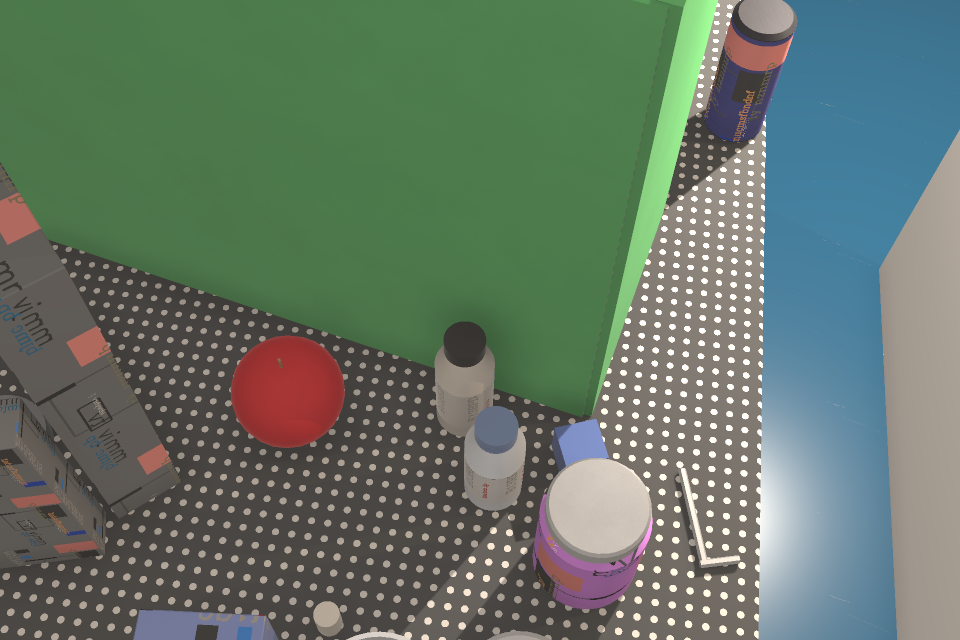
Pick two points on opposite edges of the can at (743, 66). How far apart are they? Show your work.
Actual size ≈ 5.1 cm
Opposite edges: (720, 59), (778, 78)
Apparent size = √((778 − 720)² + (78 − 59)²) = 61 px
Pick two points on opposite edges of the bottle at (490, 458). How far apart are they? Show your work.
Actual size ≈ 4.2 cm
Opposite edges: (464, 458), (524, 458)
Apparent size = 524 − 464 = 60 px
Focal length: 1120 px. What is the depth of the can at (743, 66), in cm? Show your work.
Distance = focal length × actual size ÷ apparent size = 1120 × 5.1 ÷ 61 = 93.6 cm
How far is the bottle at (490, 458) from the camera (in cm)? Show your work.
Distance = focal length × actual size ÷ apparent size = 1120 × 4.2 ÷ 60 = 78.4 cm
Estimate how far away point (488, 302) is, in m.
0.783
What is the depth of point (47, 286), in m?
0.597
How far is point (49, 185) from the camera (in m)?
0.873
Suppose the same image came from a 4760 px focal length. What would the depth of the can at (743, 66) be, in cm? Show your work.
Distance = focal length × actual size ÷ apparent size = 4760 × 5.1 ÷ 61 = 398.0 cm
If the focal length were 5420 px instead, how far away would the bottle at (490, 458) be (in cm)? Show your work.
Distance = focal length × actual size ÷ apparent size = 5420 × 4.2 ÷ 60 = 379.4 cm
